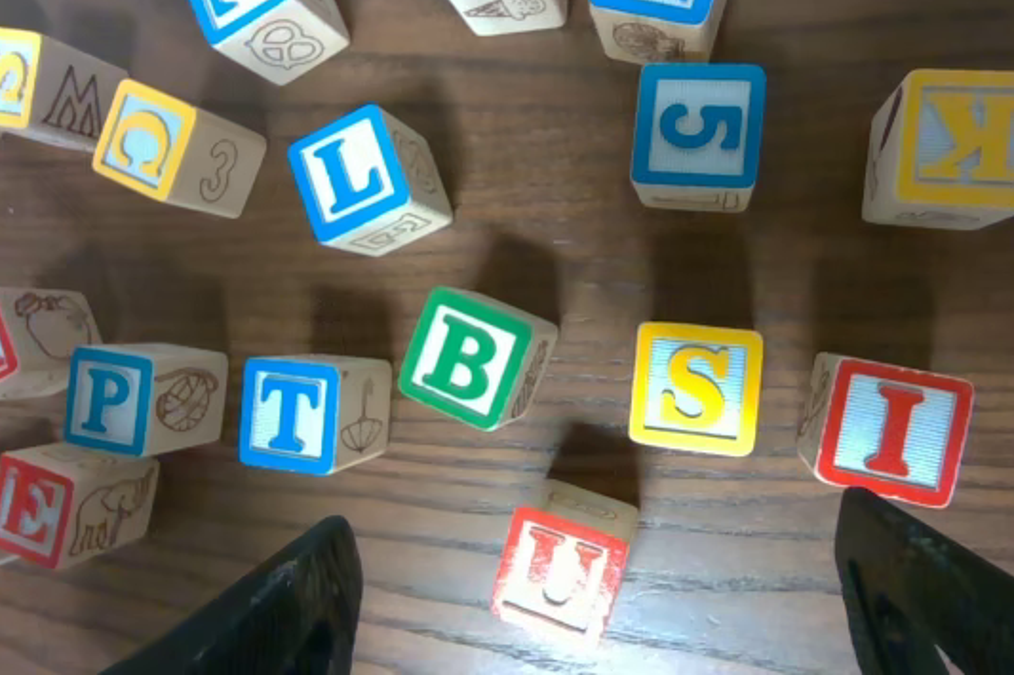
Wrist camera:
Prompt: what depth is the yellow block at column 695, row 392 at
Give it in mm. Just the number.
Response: 149

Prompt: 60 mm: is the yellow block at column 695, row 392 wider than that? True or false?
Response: false

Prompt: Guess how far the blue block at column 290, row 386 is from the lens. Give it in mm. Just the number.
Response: 170

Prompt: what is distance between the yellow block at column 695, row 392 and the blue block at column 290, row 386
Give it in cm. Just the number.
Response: 11.0

